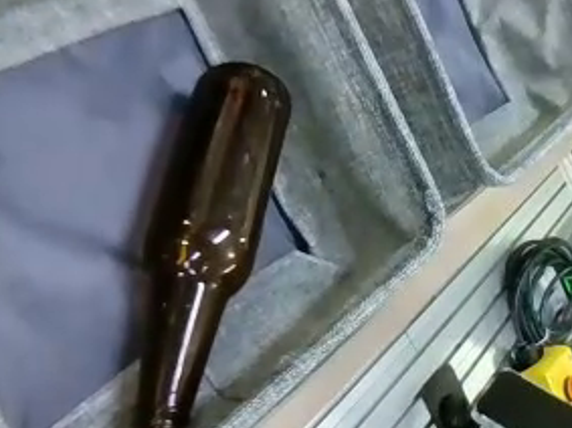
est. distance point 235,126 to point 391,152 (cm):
9.2
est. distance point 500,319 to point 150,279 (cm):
55.1
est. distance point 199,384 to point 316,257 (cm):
12.7
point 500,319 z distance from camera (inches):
31.7
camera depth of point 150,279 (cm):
36.1
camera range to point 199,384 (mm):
328
